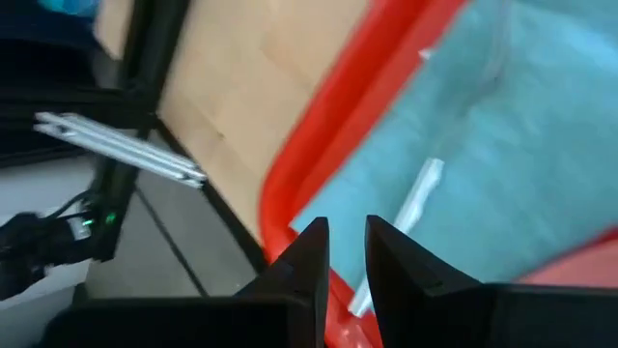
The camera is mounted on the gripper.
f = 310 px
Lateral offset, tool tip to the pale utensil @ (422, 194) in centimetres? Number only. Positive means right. +5.1
